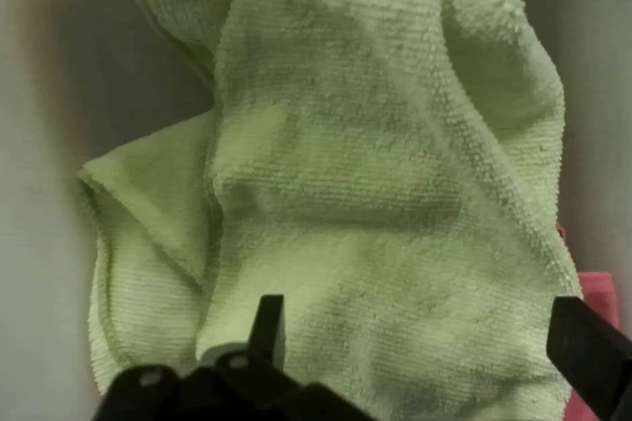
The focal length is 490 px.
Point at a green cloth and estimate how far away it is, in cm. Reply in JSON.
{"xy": [352, 194], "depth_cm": 18.0}
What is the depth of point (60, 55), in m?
0.202
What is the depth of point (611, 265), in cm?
20.9
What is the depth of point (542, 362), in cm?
19.1
